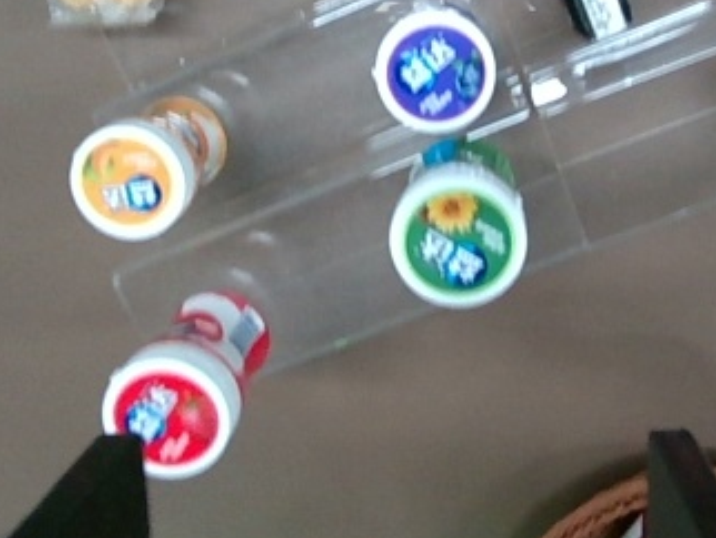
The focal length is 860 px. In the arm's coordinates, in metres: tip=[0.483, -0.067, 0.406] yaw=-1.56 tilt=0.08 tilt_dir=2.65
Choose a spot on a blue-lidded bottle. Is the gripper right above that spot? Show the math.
Blue-lidded bottle: at (432, 67)
Spot straight below the gripper: (454, 188)
Error right in the picture: about -0.012 m
Error up in the picture: about 0.040 m
Picture right, in the arm's axes = (cos(yaw), sin(yaw)) = (cos(-1.56), sin(-1.56)) = (0.011, -1.000)
Picture up, in the arm's axes = (-sin(yaw), cos(yaw)) = (1.000, 0.011)
Move = error right * picture right + error up * picture up = -0.012 * (0.011, -1.000) + 0.040 * (1.000, 0.011) = (0.040, 0.012) m
New position = tip + move = (0.483, -0.067) + (0.040, 0.012) = (0.523, -0.055) m
Length of the move = sqrt(0.040^2 + 0.012^2) = 0.042 m
Lined up (within 0.02 m)? 0.042 >= 0.02, so no
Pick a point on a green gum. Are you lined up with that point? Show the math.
Green gum: at (461, 234)
Spot straight below the gripper: (454, 188)
Error right in the picture: about 0.002 m
Error up in the picture: about -0.019 m
Picture right, in the arm's axes = (cos(yaw), sin(yaw)) = (cos(-1.56), sin(-1.56)) = (0.011, -1.000)
Picture up, in the arm's axes = (-sin(yaw), cos(yaw)) = (1.000, 0.011)
Move = error right * picture right + error up * picture up = 0.002 * (0.011, -1.000) + (-0.019) * (1.000, 0.011) = (-0.019, -0.002) m
New position = tip + move = (0.483, -0.067) + (-0.019, -0.002) = (0.464, -0.069) m
Length of the move = sqrt((-0.019)^2 + (-0.002)^2) = 0.019 m
Lined up (within 0.02 m)? 0.019 < 0.02, so yes
